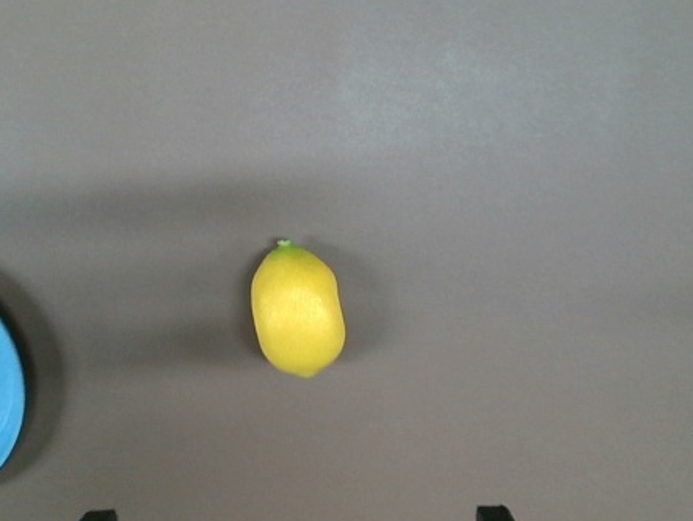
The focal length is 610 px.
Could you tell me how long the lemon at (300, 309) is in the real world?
approx. 9.4 centimetres
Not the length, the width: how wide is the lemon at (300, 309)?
approx. 5.9 centimetres
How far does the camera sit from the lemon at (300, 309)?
approx. 38.1 centimetres
